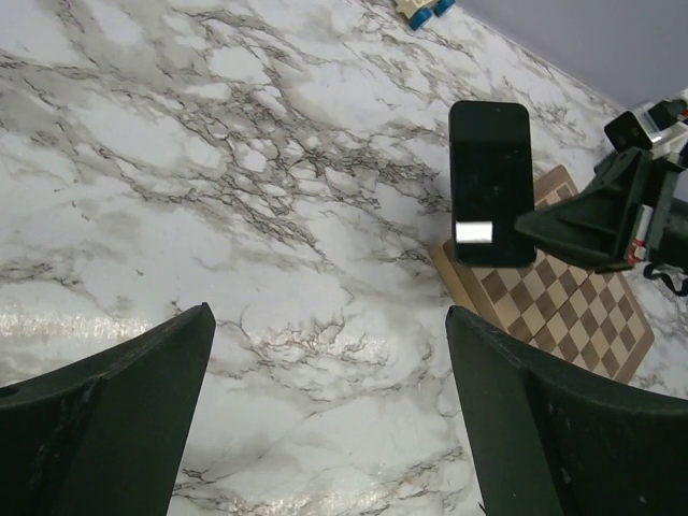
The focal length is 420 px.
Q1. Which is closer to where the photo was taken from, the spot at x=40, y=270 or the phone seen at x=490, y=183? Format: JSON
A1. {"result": "spot at x=40, y=270"}

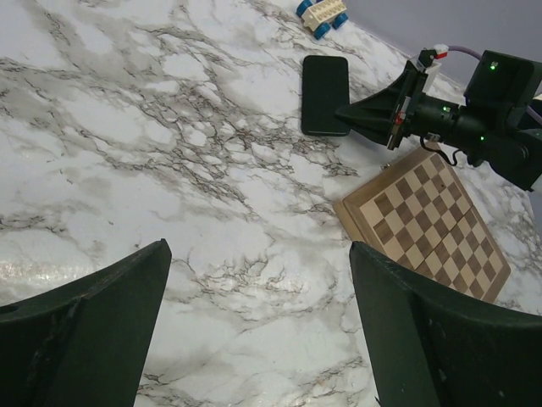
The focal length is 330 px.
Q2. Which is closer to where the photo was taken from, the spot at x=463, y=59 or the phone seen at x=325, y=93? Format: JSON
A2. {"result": "phone seen at x=325, y=93"}

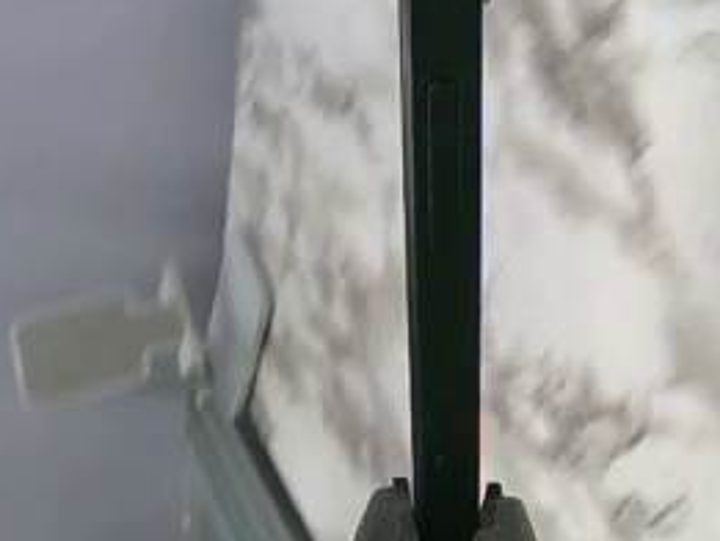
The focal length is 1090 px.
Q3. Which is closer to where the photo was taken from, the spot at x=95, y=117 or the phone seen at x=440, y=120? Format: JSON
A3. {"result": "phone seen at x=440, y=120"}

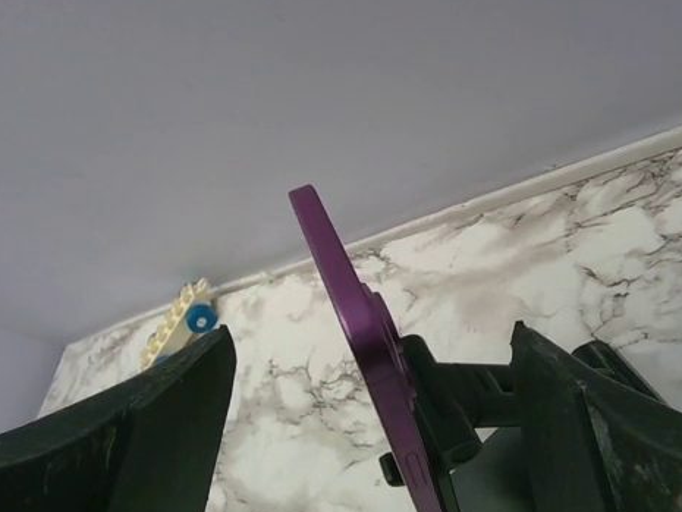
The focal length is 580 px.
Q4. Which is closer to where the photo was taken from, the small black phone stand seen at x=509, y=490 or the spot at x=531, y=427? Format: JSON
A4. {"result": "spot at x=531, y=427"}

